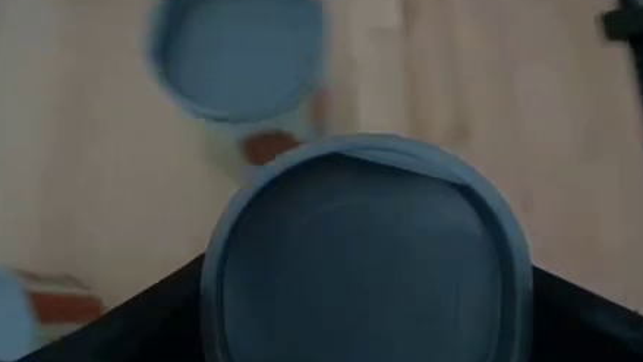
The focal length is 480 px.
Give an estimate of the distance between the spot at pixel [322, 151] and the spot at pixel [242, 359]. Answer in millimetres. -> approx 46 mm
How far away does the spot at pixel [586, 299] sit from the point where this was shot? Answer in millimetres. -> 81 mm or so.
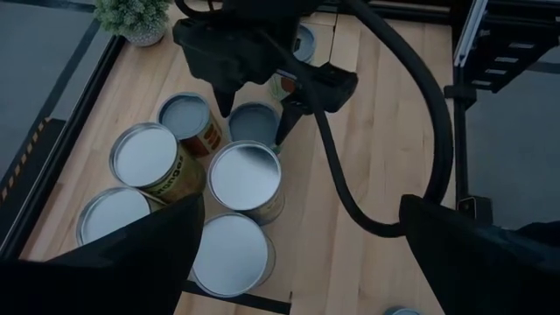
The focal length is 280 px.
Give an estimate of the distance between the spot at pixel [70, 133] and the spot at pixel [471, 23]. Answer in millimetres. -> approx 814 mm
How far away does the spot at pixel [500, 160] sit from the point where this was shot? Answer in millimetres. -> 1325 mm or so.
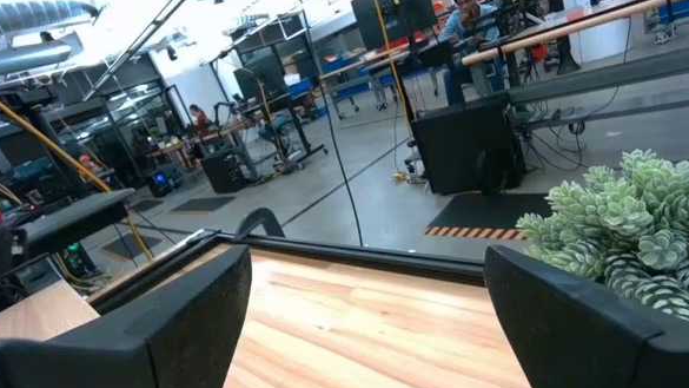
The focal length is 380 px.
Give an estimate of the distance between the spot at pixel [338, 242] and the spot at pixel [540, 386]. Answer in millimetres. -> approx 2547 mm
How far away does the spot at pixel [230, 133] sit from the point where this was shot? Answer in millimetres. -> 4905 mm or so.
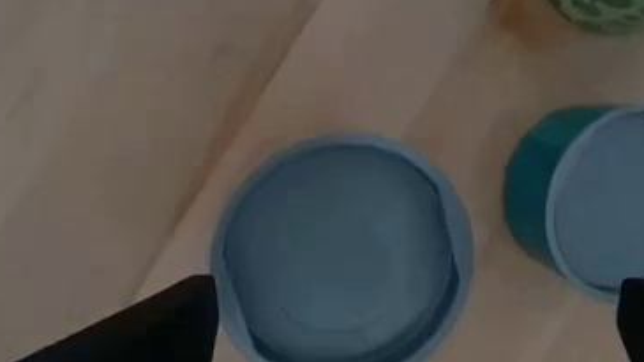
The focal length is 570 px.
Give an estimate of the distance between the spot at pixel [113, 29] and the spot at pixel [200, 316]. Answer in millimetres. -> approx 116 mm
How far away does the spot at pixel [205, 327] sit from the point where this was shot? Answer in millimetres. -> 100 mm or so.
